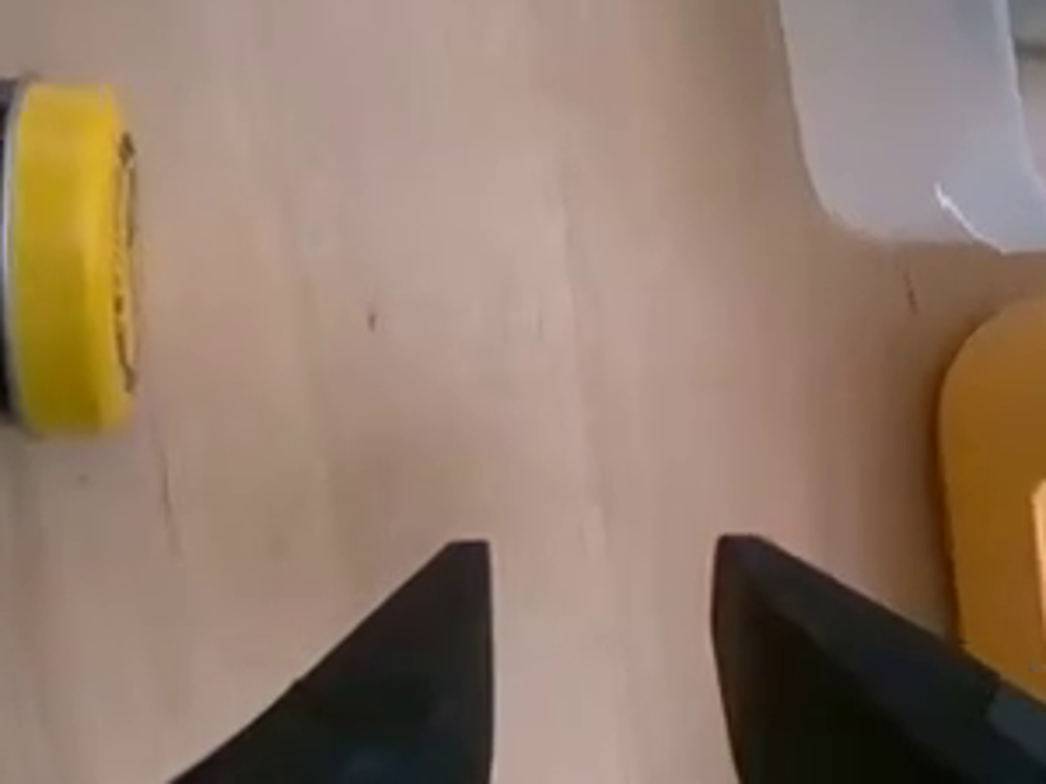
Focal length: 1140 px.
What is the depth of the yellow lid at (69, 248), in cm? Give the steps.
Physical size ≈ 4.4 cm
Opposite edges: (69, 89), (69, 432)
Size in pixels = 432 - 89 = 343 px
Depth = focal length * physical size / size in pixels = 1140 * 4.4 / 343 = 14.6 cm
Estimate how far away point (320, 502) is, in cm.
19.4
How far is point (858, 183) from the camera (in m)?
0.216
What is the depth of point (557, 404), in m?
0.204
